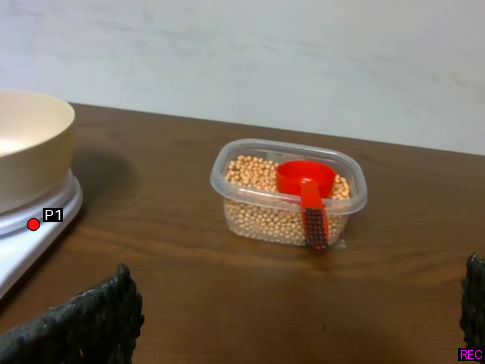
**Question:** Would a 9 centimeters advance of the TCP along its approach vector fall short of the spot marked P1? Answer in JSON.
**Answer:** {"value": true}

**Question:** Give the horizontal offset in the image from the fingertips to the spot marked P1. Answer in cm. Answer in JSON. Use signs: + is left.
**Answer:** {"left_cm": 23.4}

